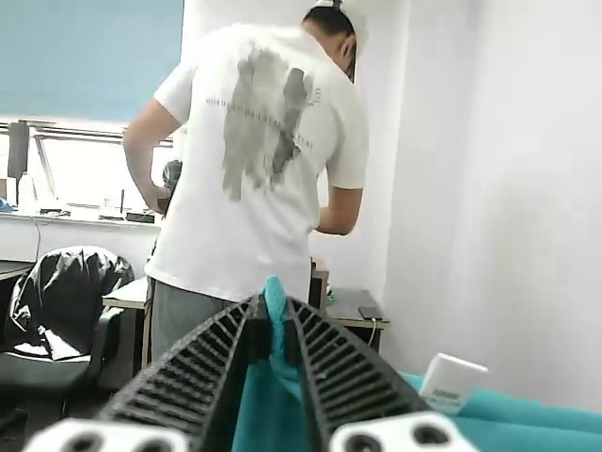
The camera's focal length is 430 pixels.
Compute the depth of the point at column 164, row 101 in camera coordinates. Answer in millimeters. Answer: approx. 905 millimeters
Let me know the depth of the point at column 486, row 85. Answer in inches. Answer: approx. 53.3 inches
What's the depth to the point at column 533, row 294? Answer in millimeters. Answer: approx. 1124 millimeters
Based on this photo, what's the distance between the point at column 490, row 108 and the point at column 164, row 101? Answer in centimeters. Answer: approx. 99.1 centimeters
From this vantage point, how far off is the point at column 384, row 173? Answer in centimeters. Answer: approx. 185.2 centimeters
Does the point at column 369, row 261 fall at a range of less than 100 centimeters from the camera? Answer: no
